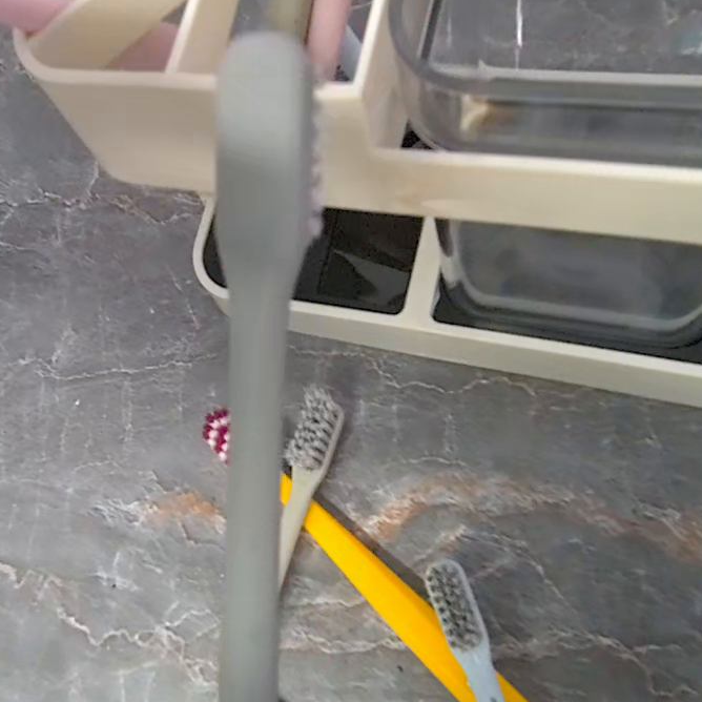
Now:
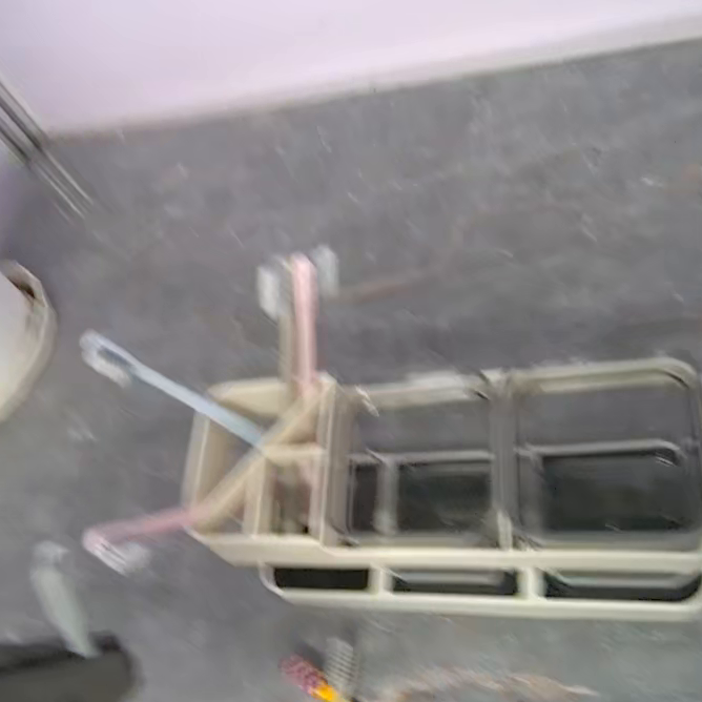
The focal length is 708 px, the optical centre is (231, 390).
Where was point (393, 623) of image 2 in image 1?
[422, 381]
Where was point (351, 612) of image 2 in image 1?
[345, 348]
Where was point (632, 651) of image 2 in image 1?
out of view
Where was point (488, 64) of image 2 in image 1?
out of view
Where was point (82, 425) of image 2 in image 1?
out of view
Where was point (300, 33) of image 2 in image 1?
out of view
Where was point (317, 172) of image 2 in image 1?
out of view
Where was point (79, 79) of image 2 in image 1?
out of view
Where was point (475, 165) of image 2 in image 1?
out of view
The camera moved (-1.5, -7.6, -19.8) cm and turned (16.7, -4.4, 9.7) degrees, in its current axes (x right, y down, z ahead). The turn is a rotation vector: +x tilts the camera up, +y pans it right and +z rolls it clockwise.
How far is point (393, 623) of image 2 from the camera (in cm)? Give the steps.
Same point in image 1: (422, 381)
Lens distortion: small, but non-square pixels can throw off triangulation
Estimated depth ≈ 39.4 cm
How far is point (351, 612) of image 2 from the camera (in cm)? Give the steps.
Same point in image 1: (345, 348)
Lens distortion: small, but non-square pixels can throw off triangulation
Estimated depth ≈ 40.7 cm
